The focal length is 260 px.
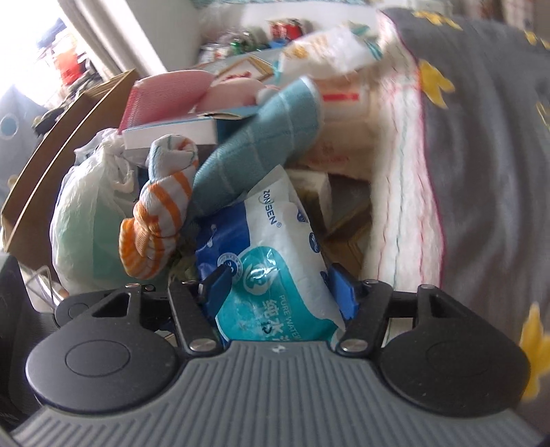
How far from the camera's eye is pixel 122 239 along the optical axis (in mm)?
194

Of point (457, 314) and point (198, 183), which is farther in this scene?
point (198, 183)

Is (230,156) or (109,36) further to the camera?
(109,36)

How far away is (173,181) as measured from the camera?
177 millimetres

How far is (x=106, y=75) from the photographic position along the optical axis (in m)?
1.173

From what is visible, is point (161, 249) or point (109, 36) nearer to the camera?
point (161, 249)

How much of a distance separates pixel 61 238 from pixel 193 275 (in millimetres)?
153

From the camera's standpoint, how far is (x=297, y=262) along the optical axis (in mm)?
135

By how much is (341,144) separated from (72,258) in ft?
0.943

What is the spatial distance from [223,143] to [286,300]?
130mm

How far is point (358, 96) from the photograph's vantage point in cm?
24.3

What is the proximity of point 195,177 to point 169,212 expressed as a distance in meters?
0.034

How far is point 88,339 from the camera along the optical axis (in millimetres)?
48

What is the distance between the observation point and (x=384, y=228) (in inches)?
6.87

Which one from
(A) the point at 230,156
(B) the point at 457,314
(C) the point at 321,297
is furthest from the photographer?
(A) the point at 230,156

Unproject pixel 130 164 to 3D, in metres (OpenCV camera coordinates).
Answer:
(-0.161, -0.055, 0.240)

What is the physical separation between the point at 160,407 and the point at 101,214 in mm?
242

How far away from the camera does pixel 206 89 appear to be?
269 millimetres

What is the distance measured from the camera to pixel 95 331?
0.052 m

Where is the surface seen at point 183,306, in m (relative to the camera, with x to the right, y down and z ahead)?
(-0.032, 0.030, 0.076)

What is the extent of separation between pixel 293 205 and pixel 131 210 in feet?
0.581

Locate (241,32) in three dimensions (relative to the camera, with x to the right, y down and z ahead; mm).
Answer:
(-261, -1258, 1416)

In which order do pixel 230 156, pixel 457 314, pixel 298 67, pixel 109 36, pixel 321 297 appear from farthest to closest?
pixel 109 36 > pixel 298 67 > pixel 230 156 > pixel 321 297 > pixel 457 314
